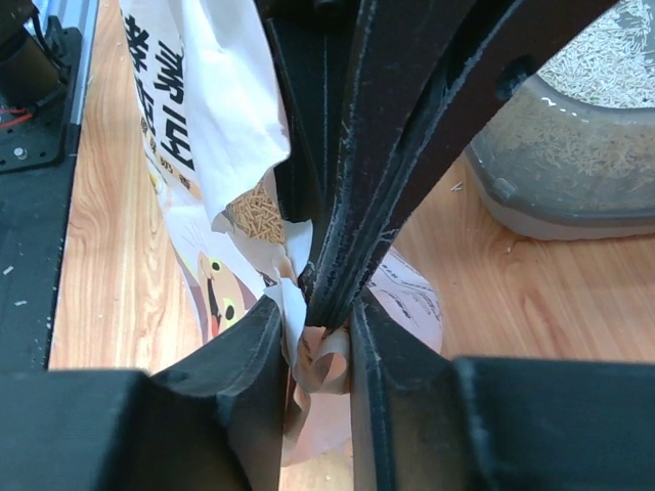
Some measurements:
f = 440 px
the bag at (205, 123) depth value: 4.5in.
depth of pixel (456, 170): 14.5in.
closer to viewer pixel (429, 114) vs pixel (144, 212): Pixel (429, 114).
